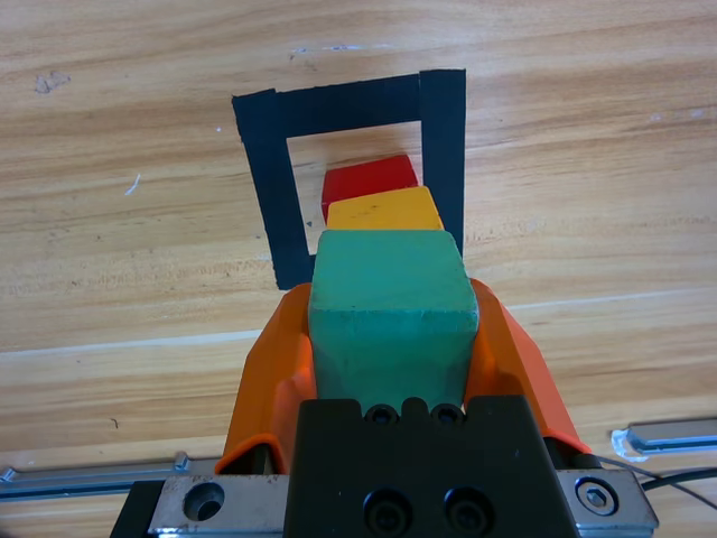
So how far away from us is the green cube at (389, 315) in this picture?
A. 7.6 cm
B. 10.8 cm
B
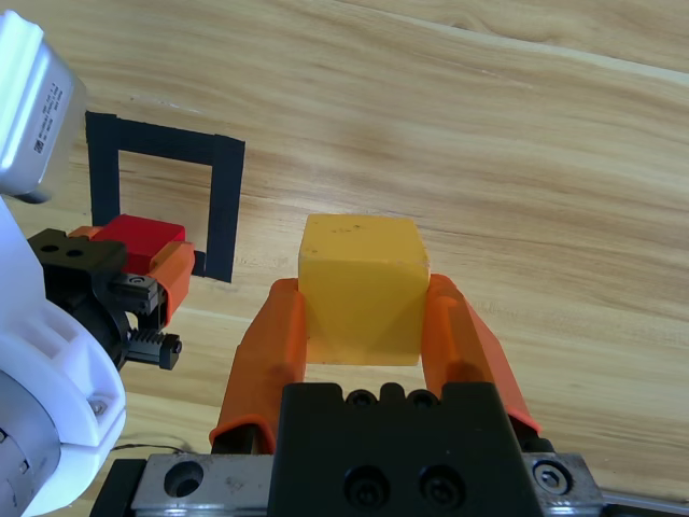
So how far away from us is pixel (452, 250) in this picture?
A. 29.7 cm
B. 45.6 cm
A
